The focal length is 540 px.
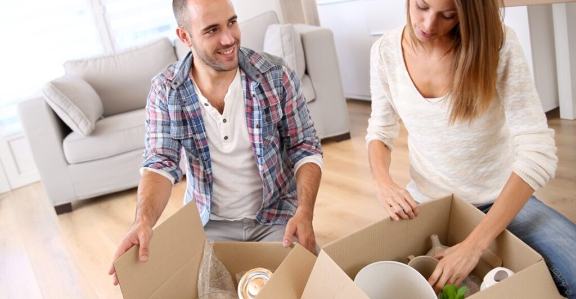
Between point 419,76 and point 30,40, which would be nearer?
point 419,76

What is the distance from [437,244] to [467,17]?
0.43 m

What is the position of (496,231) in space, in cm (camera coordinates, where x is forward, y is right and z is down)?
(92, 35, 14)

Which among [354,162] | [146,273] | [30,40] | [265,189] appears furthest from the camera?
[30,40]

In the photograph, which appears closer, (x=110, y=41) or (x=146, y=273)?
(x=146, y=273)

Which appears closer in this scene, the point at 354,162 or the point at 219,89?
the point at 219,89

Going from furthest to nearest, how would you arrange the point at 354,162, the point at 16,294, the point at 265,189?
the point at 354,162 → the point at 16,294 → the point at 265,189

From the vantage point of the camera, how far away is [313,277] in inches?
31.6

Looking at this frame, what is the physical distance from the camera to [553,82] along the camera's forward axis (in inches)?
110

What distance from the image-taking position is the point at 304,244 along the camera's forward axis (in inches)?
45.4

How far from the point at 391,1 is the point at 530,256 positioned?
2902 millimetres

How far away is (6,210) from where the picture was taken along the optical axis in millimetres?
3475

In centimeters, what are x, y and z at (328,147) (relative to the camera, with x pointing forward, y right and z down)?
(331, 24, -1)

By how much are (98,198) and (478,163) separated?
2.66 metres

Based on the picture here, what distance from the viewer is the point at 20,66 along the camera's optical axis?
13.0ft

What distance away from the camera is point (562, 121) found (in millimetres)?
2744

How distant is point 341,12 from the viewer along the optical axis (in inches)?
157

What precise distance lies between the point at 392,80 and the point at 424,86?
0.09 metres

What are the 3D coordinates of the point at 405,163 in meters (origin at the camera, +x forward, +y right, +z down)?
(2.75, 0.59, 0.07)

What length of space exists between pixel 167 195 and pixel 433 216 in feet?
2.15

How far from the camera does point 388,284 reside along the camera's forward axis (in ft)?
2.84

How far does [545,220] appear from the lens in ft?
3.55

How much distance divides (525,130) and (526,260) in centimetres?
34
